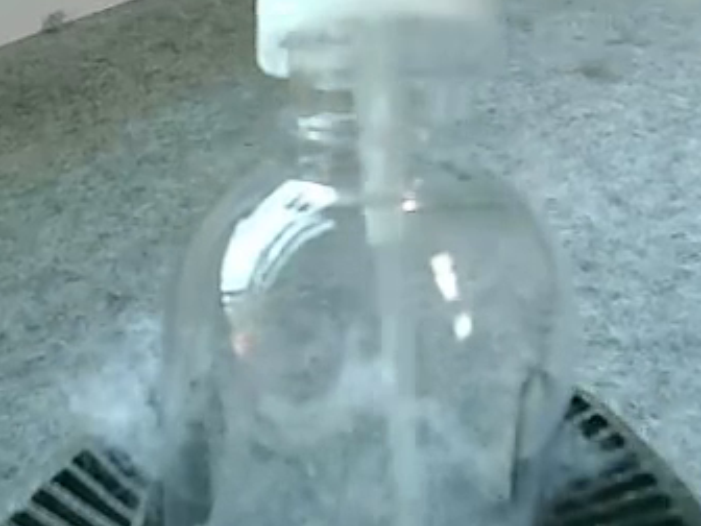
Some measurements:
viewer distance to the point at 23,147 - 383 mm.
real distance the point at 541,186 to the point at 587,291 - 57 mm.
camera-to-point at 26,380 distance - 280 mm.
